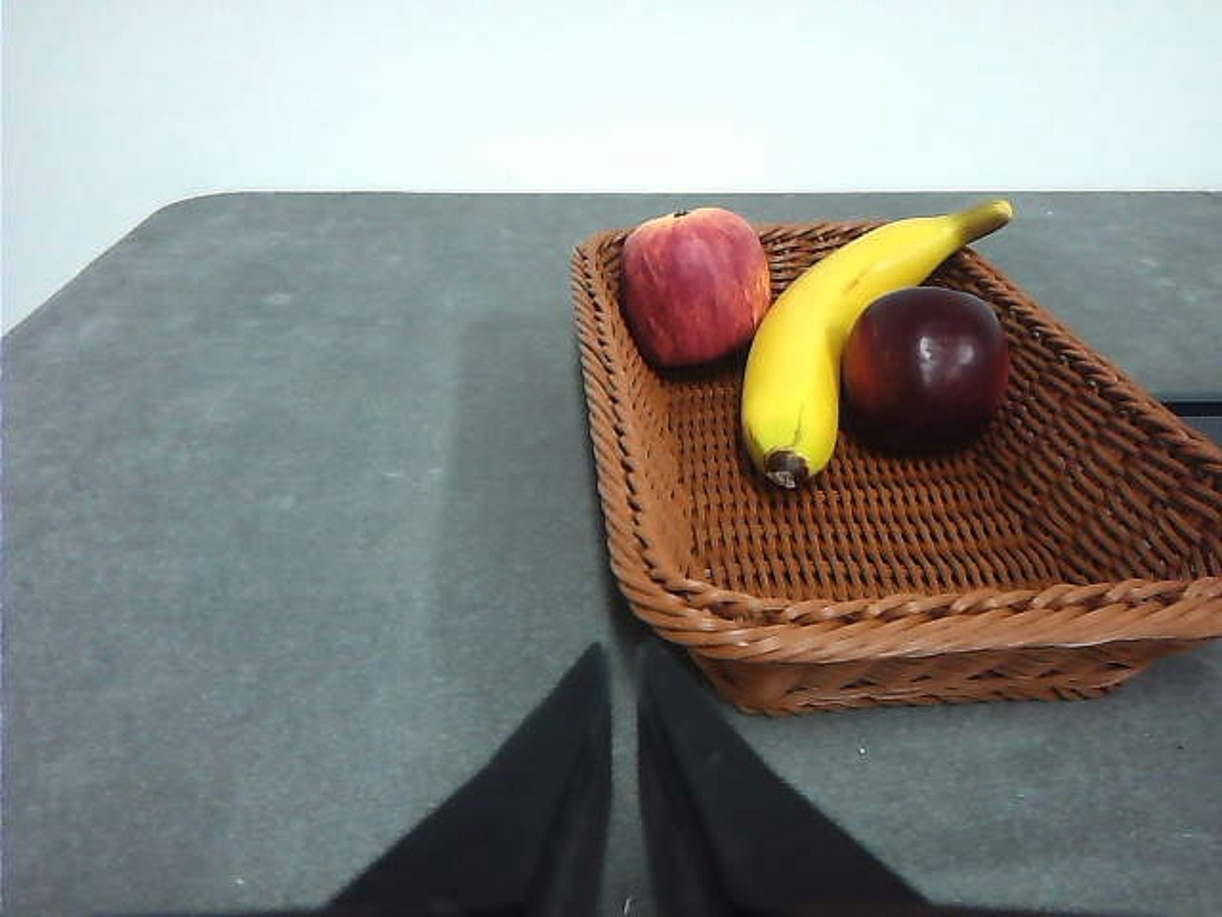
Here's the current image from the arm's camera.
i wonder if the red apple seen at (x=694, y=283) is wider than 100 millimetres no
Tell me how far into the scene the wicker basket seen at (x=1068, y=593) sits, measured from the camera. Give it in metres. Roughly 0.216 metres.
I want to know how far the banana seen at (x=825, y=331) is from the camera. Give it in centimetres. The camera is 37.2 centimetres from the banana seen at (x=825, y=331).
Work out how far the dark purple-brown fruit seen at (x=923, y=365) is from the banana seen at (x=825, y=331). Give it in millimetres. Close to 52 millimetres.
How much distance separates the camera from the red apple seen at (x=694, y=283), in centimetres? Maybe 38.1 centimetres.
